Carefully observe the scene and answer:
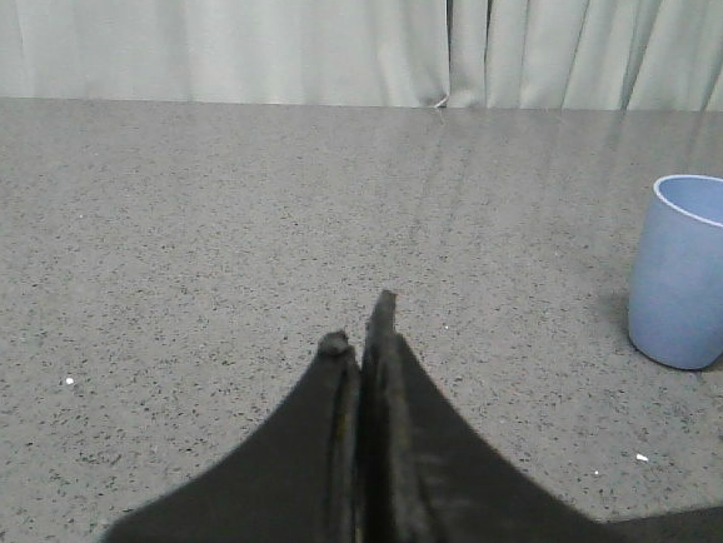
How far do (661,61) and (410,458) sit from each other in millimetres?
963

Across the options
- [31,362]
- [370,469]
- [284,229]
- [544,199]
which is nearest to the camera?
[370,469]

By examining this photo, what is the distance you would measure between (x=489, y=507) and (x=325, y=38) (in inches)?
30.33

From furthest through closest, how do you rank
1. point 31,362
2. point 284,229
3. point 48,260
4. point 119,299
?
1. point 284,229
2. point 48,260
3. point 119,299
4. point 31,362

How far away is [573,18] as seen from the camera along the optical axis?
0.806 m

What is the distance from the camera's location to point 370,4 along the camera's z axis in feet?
2.466

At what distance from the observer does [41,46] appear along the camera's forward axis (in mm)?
707

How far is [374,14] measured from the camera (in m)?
0.759

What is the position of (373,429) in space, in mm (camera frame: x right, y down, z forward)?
(2, 25, 99)

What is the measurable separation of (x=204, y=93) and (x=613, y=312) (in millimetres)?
566

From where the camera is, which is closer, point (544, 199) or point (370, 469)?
point (370, 469)

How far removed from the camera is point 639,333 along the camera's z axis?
0.394 meters

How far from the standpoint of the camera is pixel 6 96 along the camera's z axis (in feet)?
2.401

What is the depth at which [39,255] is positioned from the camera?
44.8 centimetres

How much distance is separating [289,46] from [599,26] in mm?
424

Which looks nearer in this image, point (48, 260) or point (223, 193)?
point (48, 260)

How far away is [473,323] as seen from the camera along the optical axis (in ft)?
1.360

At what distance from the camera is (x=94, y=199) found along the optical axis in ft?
1.731

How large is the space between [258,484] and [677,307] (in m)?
0.353

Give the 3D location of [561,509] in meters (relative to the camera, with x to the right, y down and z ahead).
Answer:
(0.021, 0.025, 0.066)

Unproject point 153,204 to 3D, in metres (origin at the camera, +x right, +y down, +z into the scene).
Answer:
(-0.179, -0.058, 0.529)

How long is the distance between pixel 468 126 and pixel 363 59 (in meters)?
0.163

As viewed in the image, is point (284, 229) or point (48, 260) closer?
point (48, 260)
